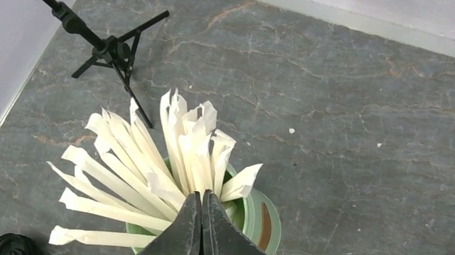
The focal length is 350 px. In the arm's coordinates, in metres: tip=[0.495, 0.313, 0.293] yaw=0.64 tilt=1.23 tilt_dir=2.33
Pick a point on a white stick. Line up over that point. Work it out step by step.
White stick: pixel (92, 237)
Where the gripper would land: (285, 249)
Offset right in the image ≈ -0.118 m
Offset up in the image ≈ -0.003 m
Image right, in the arm's axes = (cos(yaw), sin(yaw)) = (cos(0.64), sin(0.64)) = (0.802, 0.597)
Image up, in the arm's axes = (-sin(yaw), cos(yaw)) = (-0.597, 0.802)
Move = offset right * image right + offset up * image up = -0.118 * (0.802, 0.597) + (-0.003) * (-0.597, 0.802) = (-0.093, -0.073) m
New position = tip + move = (0.495, 0.313) + (-0.093, -0.073) = (0.402, 0.240) m
Length of the move = sqrt((-0.093)^2 + (-0.073)^2) = 0.118 m
Lined up before moving (within 0.02 m)? 0.118 >= 0.02, so no
